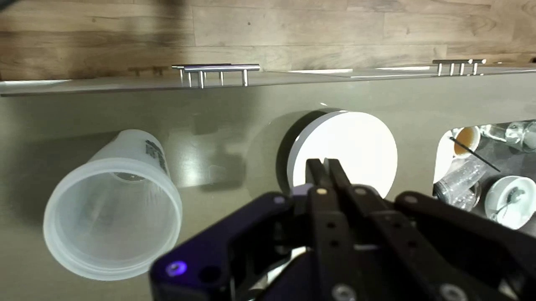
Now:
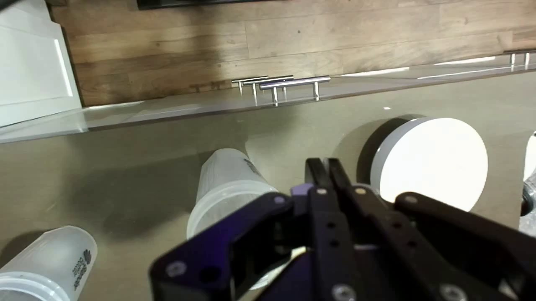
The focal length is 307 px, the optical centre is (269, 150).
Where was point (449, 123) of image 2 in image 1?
[362, 118]
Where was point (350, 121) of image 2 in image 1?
[271, 111]
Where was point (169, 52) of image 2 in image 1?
[106, 30]
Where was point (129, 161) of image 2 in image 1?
[14, 137]
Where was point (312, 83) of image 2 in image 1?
[241, 71]
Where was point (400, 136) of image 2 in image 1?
[315, 126]
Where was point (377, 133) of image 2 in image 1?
[297, 124]
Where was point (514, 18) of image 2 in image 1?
[448, 33]
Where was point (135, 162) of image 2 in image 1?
[22, 138]
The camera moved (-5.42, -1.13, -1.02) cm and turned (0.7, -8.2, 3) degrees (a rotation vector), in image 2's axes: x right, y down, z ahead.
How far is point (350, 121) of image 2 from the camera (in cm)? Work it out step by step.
In image 1: (271, 111)
Lens distortion: small
Without the rotation = (271, 111) rotated by (-0.7, 8.2, -3) degrees = (313, 113)
Shift in x = 313 - 350 = -37 px
Pixels from centre = 313 - 269 = 44 px
Depth = (focal length * move right - pixels from centre * move ahead) / shift = (307 * (-5.42) - 44 * (-1.02)) / (-37) = (-1663.94 - (-44.88)) / (-37) = -1619.06 / (-37) = 43.8 cm
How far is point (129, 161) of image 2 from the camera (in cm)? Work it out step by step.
In image 1: (14, 137)
Lens distortion: small
Without the rotation = (14, 137) rotated by (-0.7, 8.2, -3) degrees = (81, 153)
Shift in x = 81 - 129 = -48 px
Pixels from centre = 81 - 269 = -188 px
Depth = (focal length * move right - pixels from centre * move ahead) / shift = (307 * (-5.42) - (-188) * (-1.02)) / (-48) = (-1663.94 - 191.76) / (-48) = -1855.7 / (-48) = 38.7 cm
